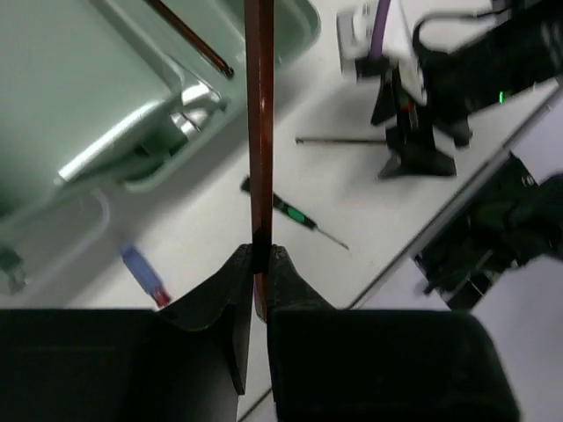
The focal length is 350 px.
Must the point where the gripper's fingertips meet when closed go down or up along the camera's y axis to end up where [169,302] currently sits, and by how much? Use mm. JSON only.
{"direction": "down", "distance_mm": 80}

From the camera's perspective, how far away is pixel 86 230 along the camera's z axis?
0.348 meters

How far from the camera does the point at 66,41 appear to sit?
0.222 metres

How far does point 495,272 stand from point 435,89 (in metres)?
0.305

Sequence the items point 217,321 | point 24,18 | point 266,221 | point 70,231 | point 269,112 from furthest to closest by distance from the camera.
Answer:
point 70,231 → point 24,18 → point 266,221 → point 269,112 → point 217,321

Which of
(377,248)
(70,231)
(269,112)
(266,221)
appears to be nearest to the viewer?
(269,112)

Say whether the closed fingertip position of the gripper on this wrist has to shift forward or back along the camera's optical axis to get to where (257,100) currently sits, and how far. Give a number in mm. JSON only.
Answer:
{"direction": "back", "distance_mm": 45}

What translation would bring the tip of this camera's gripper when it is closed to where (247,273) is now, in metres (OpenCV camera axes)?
(-0.006, 0.003, -0.037)

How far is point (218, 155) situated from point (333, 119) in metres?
0.140

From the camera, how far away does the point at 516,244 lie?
0.373 metres

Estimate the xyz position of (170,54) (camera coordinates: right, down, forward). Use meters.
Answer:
(-0.117, -0.162, 0.362)

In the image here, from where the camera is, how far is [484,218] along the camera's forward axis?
1.383 feet

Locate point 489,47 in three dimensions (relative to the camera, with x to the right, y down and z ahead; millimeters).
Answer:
(147, -116, 251)

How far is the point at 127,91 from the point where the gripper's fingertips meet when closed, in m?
0.152

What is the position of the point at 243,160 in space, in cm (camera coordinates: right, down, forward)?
(-4.3, -5.6, 38.6)

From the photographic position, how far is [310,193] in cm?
40.4

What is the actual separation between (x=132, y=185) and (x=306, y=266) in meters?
0.218

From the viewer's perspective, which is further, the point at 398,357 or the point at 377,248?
the point at 377,248

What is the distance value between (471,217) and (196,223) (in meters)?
0.336

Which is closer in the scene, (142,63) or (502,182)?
(142,63)

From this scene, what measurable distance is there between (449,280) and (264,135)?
40.9cm

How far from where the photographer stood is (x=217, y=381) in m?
0.063

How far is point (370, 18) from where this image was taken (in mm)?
238

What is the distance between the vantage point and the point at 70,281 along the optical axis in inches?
13.58

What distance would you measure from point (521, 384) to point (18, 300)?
615 millimetres

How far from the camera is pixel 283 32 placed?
1.108 feet
